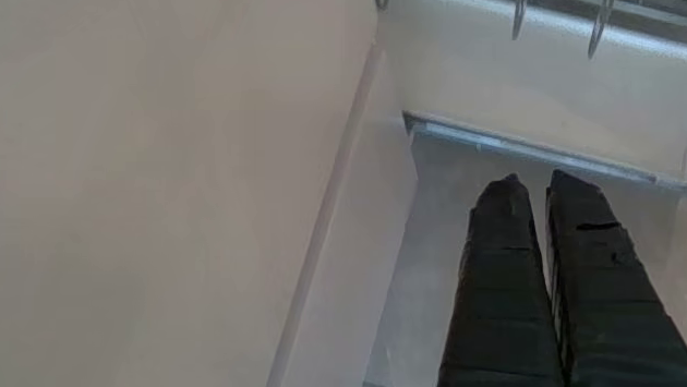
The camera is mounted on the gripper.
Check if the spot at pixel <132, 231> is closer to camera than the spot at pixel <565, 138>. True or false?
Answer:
true
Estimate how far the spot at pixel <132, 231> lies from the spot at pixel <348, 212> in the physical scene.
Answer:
~27.2 centimetres
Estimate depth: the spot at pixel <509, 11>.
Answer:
~73.7 centimetres
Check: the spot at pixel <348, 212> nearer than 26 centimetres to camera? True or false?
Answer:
false
